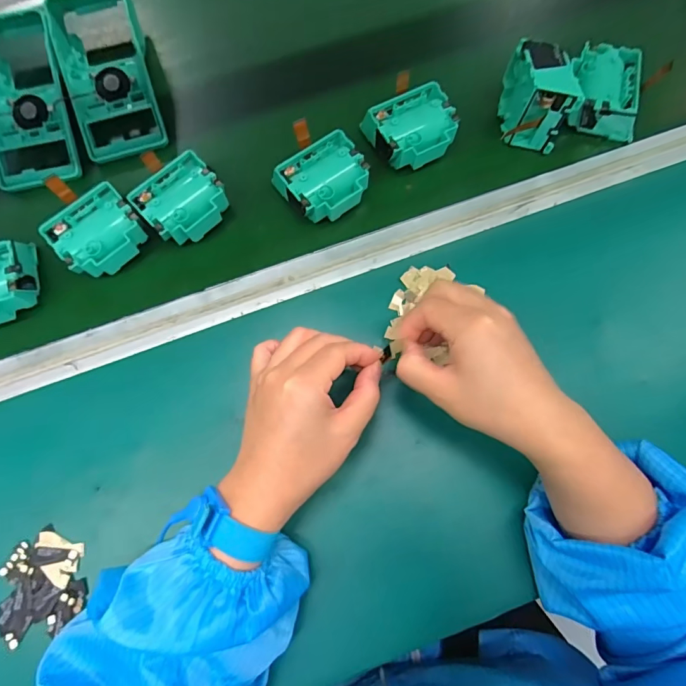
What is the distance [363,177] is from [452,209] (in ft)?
0.310

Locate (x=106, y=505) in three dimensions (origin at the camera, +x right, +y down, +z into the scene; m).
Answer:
(-0.193, 0.132, 0.351)

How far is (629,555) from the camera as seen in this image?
257 mm

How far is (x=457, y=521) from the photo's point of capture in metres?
0.377

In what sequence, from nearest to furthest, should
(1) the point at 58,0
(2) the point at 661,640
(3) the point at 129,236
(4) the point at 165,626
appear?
(4) the point at 165,626 < (2) the point at 661,640 < (3) the point at 129,236 < (1) the point at 58,0

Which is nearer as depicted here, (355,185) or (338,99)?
(355,185)

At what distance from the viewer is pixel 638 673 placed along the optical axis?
0.292m

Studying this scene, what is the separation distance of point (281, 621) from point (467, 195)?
0.400 metres

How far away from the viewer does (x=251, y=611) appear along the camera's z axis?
0.263m

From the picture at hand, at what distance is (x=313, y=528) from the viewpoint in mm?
357

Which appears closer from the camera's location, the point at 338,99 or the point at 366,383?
the point at 366,383

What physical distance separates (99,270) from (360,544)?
331 mm

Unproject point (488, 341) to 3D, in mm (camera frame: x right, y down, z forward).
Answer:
(91, -1, 268)

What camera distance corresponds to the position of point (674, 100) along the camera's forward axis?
16.97 inches

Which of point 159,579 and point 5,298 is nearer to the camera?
point 159,579

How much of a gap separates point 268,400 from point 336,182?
21.9 centimetres

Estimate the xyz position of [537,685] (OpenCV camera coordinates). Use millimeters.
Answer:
(121, 213, 269)

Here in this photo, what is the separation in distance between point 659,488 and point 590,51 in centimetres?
40.6

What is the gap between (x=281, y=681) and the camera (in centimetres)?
32.9

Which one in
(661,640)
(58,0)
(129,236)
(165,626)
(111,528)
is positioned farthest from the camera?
(58,0)

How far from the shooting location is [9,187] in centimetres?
43.0

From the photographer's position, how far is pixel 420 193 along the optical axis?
1.409 feet

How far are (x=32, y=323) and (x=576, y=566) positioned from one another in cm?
50.1
